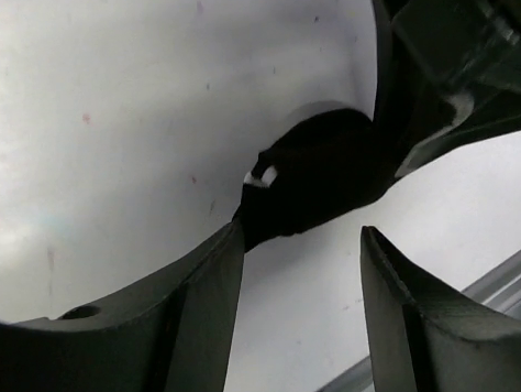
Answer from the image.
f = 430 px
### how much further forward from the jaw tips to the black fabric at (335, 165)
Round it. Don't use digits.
three centimetres

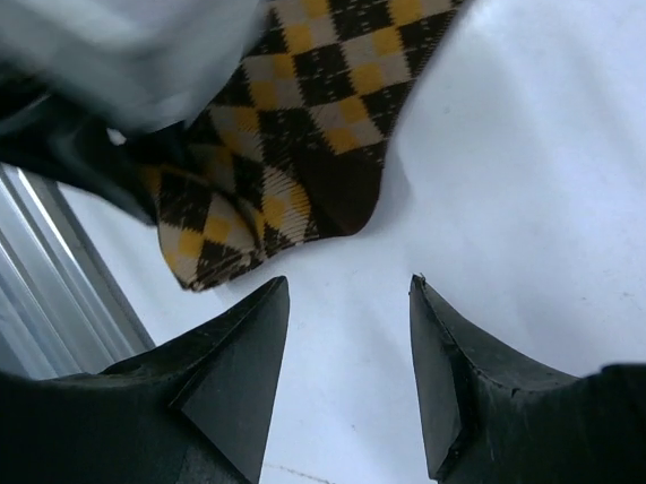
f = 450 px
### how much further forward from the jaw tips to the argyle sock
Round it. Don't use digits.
nine centimetres

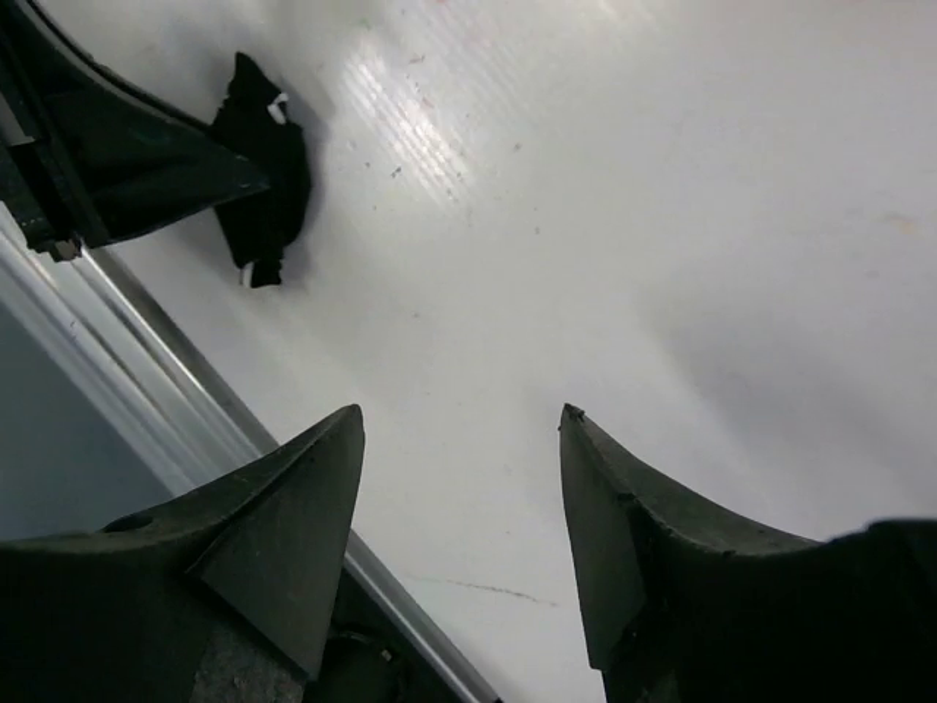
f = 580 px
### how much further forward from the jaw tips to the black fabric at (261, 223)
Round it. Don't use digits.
sixteen centimetres

